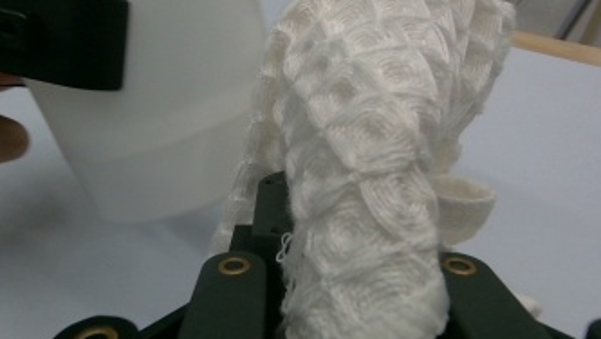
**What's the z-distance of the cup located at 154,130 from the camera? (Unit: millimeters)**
~119 mm

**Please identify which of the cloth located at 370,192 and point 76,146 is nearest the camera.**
The cloth located at 370,192

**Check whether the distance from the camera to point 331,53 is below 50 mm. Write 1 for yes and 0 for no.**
0

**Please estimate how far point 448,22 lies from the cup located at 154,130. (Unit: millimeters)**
~86 mm

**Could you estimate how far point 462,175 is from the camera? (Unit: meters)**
~0.239 m

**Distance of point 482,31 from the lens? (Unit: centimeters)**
~9.0 cm

